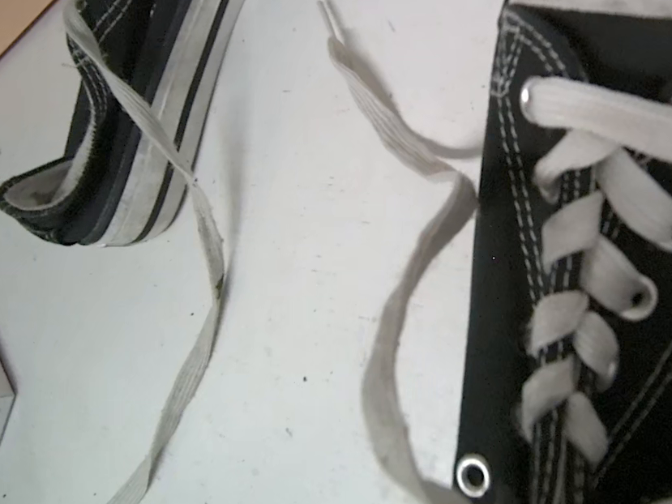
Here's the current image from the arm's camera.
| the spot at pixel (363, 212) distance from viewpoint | 7.8 in. |
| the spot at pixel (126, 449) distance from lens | 12.3 in. |
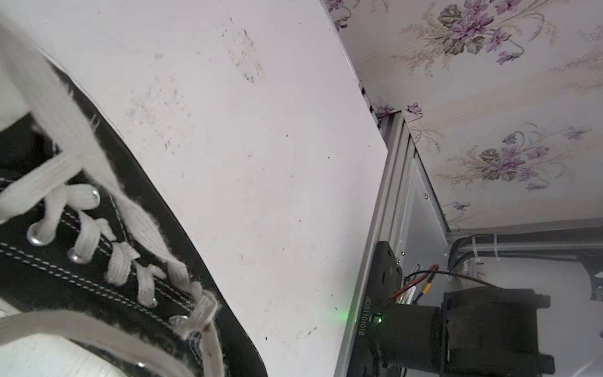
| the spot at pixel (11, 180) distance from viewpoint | 3.9 in. |
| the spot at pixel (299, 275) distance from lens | 12.3 in. |
